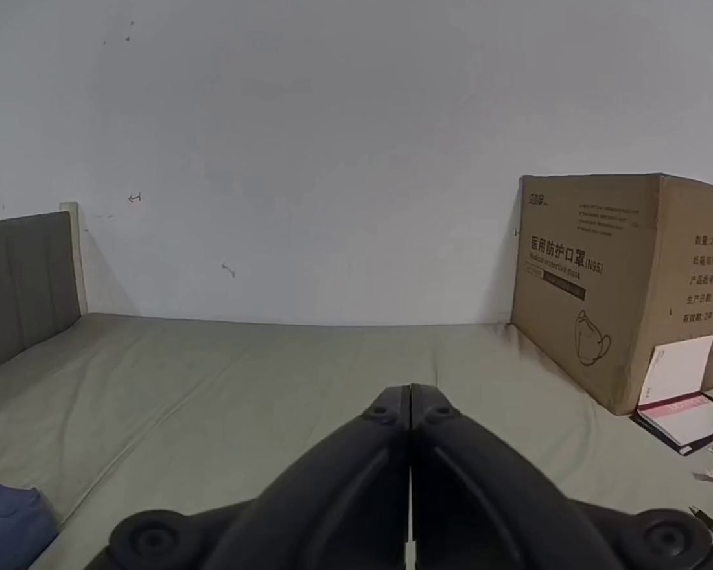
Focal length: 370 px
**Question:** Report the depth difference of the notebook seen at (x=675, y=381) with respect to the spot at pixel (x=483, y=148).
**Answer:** -456 millimetres.

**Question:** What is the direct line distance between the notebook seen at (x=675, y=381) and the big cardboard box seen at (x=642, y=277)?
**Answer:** 278 millimetres.

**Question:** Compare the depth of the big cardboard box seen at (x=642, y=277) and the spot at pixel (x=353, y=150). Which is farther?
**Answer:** The spot at pixel (x=353, y=150).

